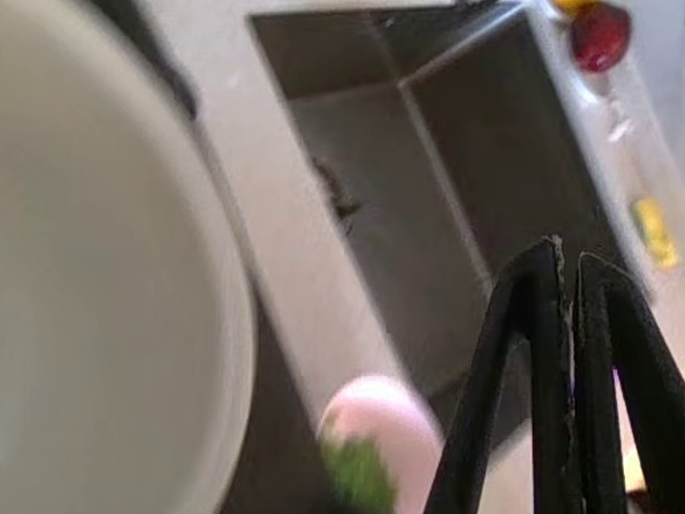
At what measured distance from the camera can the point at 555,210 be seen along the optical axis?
109.8 cm

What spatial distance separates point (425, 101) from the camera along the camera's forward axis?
113.5 centimetres

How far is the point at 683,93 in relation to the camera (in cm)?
108.5

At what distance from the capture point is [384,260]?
996 millimetres

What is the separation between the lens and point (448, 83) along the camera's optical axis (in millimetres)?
1117

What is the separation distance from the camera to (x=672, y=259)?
1.096 m

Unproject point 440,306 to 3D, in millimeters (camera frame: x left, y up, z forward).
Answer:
(-119, -59, 1035)

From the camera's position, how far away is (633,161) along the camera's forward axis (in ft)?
3.674

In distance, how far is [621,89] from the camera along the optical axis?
44.15 inches

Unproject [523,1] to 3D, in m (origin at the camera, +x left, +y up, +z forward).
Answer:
(-0.224, 0.312, 1.062)

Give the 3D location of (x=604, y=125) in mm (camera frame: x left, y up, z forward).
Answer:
(-340, 171, 1096)

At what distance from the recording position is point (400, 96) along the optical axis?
3.712 feet
